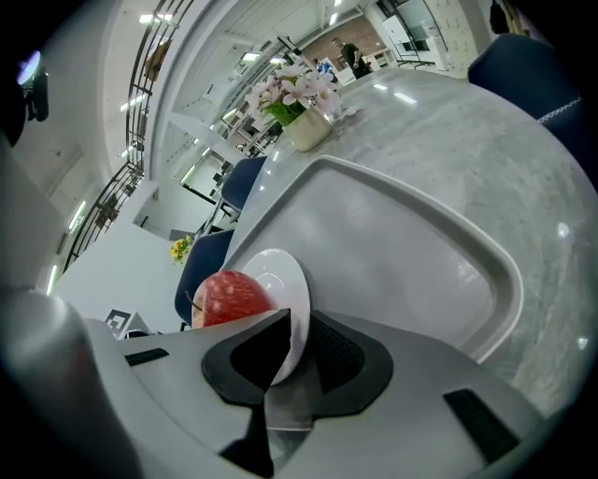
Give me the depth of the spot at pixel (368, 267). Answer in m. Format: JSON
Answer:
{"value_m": 0.105}
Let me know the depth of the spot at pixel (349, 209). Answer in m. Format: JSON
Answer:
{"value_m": 0.139}
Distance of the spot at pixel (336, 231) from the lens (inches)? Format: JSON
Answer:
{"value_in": 5.5}
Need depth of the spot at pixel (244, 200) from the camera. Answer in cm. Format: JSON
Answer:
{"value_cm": 55.1}
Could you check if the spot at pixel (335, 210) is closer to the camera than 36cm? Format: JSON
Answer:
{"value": true}
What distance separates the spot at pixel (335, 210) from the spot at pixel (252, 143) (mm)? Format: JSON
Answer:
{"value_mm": 2865}
